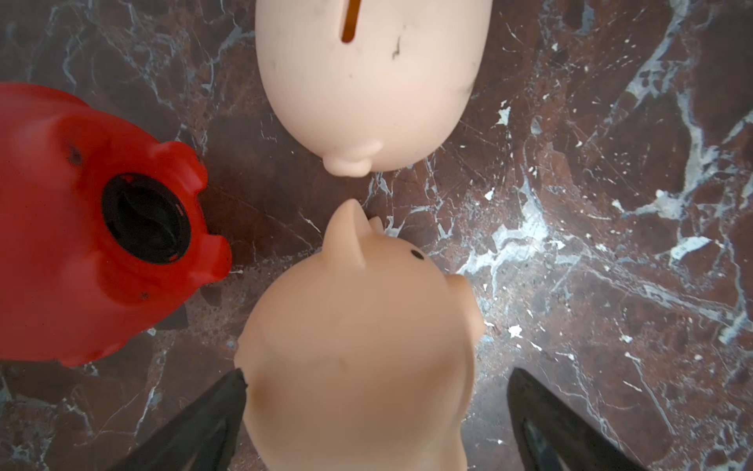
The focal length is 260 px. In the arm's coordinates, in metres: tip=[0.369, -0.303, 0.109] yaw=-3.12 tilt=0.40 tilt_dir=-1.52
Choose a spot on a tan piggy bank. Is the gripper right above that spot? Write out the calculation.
Tan piggy bank: at (357, 346)
Going straight down, the gripper lands at: (375, 383)
Error right in the image ≈ -0.007 m
Error up in the image ≈ 0.011 m
Image right, in the arm's axes = (cos(yaw), sin(yaw)) = (cos(-3.12), sin(-3.12)) = (-1.000, -0.022)
Image up, in the arm's axes = (-sin(yaw), cos(yaw)) = (0.022, -1.000)
Move = error right * image right + error up * image up = -0.007 * (-1.000, -0.022) + 0.011 * (0.022, -1.000) = (0.007, -0.011) m
Goal = tip + move = (0.369, -0.303) + (0.007, -0.011) = (0.376, -0.314) m
Distance to move = sqrt(0.007^2 + (-0.011)^2) = 0.013 m
Lined up (within 0.02 m)? 0.013 < 0.02, so yes
